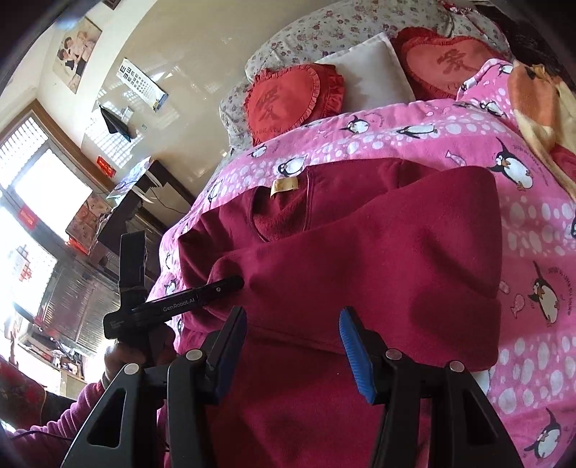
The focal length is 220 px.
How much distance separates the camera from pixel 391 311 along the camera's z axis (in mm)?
144

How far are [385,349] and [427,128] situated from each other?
246mm

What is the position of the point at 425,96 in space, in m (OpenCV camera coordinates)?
(0.423, -0.497, 0.461)

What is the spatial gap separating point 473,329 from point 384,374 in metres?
0.093

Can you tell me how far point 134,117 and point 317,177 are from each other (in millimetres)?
1797

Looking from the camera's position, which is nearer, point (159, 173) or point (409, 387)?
point (409, 387)

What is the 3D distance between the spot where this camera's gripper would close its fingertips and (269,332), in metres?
0.097

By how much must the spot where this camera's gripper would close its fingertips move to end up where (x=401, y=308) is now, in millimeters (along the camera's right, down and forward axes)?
(77, 1, 10)

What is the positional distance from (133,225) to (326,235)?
8.351 ft

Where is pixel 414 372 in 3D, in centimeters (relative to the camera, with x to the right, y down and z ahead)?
(4.4, 4.1, 6.2)

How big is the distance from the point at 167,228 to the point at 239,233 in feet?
8.034

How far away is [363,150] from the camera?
0.236 meters

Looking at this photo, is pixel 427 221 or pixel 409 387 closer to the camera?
pixel 409 387

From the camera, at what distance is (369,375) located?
0.222 feet

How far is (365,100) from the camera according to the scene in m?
0.490

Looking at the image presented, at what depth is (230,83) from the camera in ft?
3.045

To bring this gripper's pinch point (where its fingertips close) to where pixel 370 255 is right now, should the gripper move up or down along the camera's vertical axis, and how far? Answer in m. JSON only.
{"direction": "up", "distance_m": 0.037}

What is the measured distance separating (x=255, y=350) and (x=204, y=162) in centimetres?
159.6

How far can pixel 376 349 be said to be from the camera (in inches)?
3.07

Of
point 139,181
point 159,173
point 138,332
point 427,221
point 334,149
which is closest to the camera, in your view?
point 427,221

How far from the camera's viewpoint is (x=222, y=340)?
84 millimetres

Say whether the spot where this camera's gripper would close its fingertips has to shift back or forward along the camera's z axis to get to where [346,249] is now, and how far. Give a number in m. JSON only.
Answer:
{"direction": "forward", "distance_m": 0.056}

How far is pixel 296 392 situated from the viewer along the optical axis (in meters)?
0.172

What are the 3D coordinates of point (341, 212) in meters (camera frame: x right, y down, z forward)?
(0.051, -0.043, 0.214)

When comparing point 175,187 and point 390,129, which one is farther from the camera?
point 175,187

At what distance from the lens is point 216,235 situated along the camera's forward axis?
0.339 metres

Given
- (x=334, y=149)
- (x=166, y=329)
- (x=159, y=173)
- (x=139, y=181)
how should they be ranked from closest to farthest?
(x=166, y=329) → (x=334, y=149) → (x=139, y=181) → (x=159, y=173)
